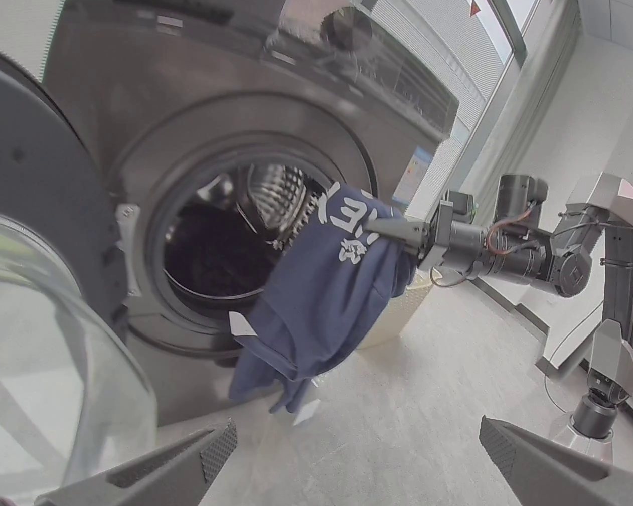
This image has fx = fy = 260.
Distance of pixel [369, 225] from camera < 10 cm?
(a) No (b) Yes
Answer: a
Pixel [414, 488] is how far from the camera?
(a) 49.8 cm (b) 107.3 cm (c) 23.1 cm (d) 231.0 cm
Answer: a
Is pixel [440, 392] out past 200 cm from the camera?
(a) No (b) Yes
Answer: a
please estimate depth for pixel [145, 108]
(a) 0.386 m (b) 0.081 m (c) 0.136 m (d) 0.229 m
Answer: d
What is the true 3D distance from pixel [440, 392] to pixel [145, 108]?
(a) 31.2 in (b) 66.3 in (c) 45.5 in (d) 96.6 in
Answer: c
